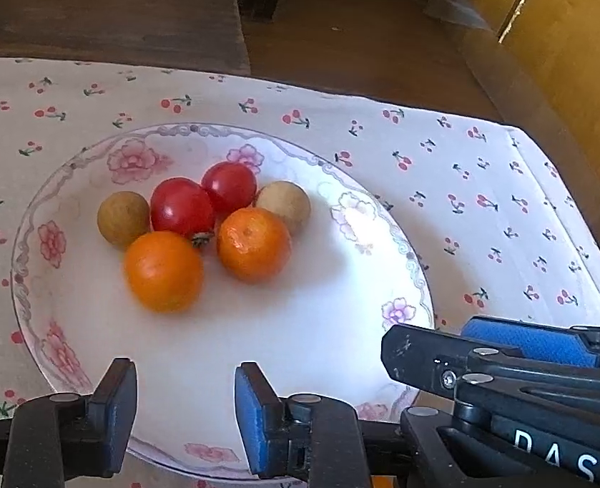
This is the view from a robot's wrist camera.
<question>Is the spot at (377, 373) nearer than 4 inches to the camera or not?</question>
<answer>No.</answer>
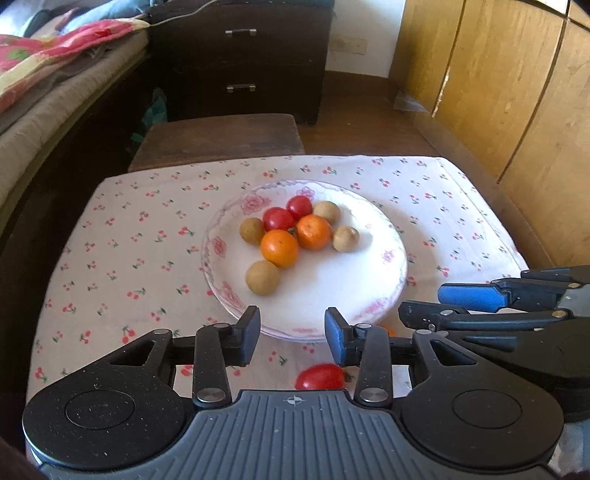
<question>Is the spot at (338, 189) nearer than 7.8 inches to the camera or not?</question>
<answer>No.</answer>
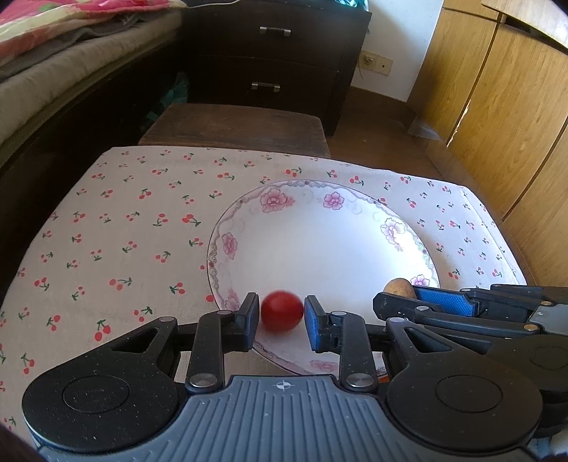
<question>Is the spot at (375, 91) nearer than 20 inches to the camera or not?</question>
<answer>No.</answer>
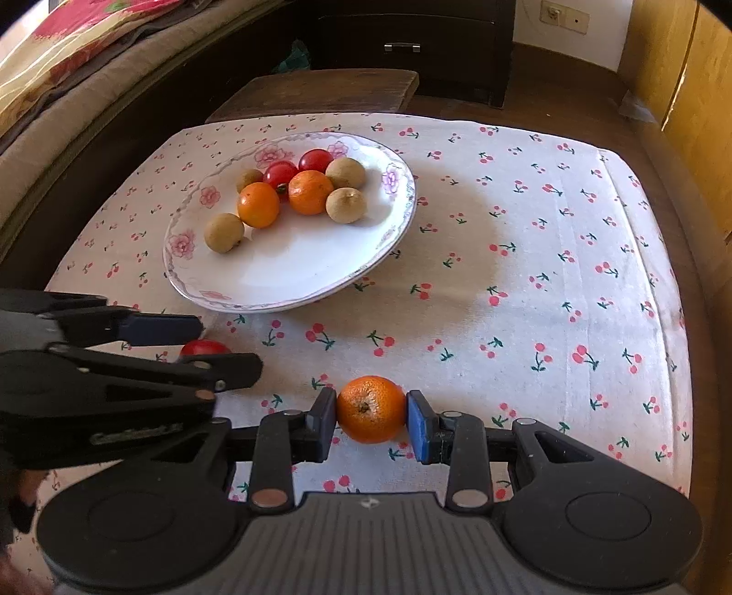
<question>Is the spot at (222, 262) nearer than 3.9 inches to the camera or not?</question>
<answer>No.</answer>
